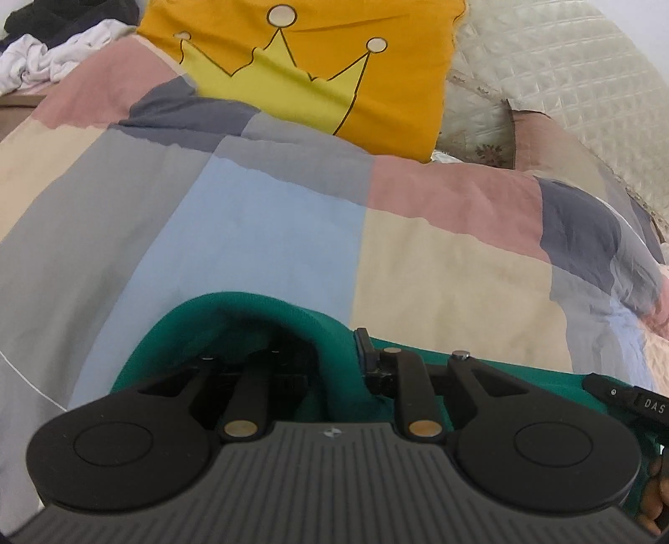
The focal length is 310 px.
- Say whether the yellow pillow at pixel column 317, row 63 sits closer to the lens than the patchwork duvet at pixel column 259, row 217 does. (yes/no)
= No
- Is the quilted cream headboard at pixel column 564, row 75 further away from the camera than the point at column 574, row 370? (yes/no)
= Yes
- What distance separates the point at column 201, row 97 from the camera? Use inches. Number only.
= 11.4
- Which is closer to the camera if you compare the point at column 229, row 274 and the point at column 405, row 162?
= point at column 229, row 274
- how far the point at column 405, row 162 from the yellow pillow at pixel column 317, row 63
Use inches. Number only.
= 6.7
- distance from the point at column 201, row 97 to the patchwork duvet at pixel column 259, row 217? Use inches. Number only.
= 7.6
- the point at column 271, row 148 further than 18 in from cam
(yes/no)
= No
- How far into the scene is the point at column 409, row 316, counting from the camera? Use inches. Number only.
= 8.0
